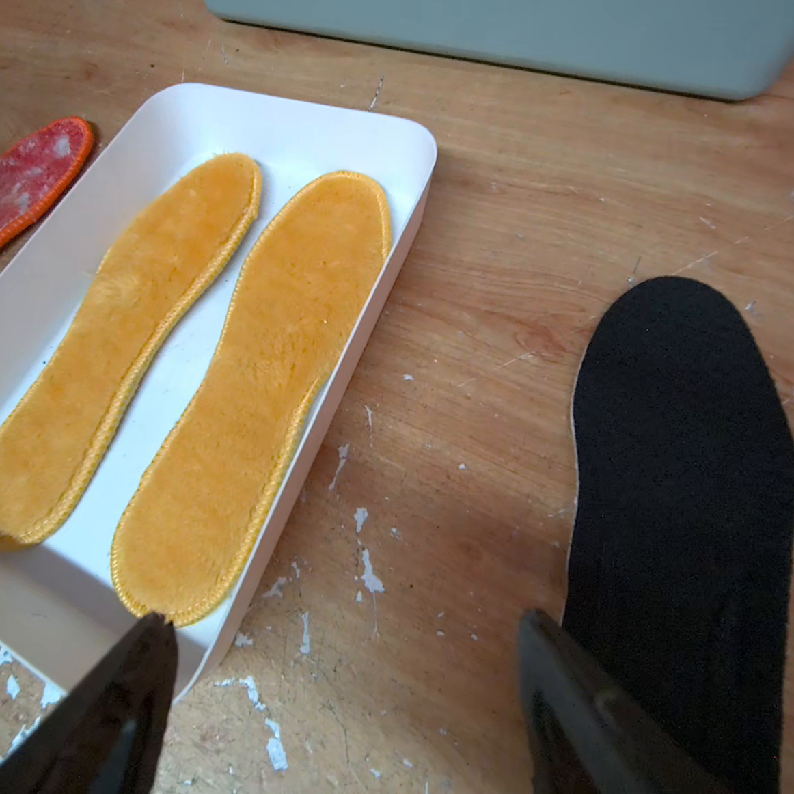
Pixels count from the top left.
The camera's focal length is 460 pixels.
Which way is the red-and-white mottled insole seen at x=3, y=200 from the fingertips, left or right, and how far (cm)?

That's 23.6 centimeters left.

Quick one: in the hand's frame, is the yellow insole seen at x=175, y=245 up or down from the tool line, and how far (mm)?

The up/down move of the end effector in its own frame that lines it up with the yellow insole seen at x=175, y=245 is 31 millimeters up.

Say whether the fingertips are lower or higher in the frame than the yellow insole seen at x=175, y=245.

In the frame, the fingertips appear lower than the yellow insole seen at x=175, y=245.

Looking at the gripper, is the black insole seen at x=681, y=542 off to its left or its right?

From what I can see, right.

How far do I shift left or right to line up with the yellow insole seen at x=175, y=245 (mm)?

It's 97 millimeters left.

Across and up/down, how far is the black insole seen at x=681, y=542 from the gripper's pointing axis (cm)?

The sideways and vertical offset from the gripper's axis to the black insole seen at x=681, y=542 is 12.8 centimeters right and 4.4 centimeters down.

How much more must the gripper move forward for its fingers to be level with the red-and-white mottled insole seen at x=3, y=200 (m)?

The red-and-white mottled insole seen at x=3, y=200 is 0.268 meters ahead.

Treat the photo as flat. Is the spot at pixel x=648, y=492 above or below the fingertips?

In the photo, the spot at pixel x=648, y=492 is above the fingertips.

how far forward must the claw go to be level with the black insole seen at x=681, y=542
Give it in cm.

Roughly 6.8 centimeters ahead of the tips.

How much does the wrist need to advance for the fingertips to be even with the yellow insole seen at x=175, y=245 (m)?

It's 0.203 meters.

